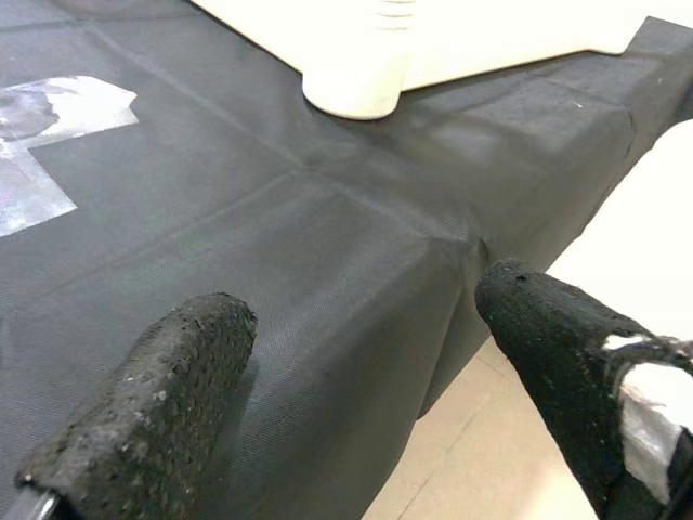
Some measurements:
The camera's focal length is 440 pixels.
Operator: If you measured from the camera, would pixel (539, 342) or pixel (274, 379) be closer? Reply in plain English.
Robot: Of the two, pixel (539, 342) and pixel (274, 379), the one nearest the camera is pixel (539, 342).
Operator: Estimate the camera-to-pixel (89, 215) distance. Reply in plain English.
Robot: Pixel (89, 215) lies at roughly 15.4 centimeters from the camera.
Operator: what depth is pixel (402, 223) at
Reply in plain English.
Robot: The estimated depth of pixel (402, 223) from the camera is 18.1 centimeters.
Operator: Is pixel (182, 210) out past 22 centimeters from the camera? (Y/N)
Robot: N
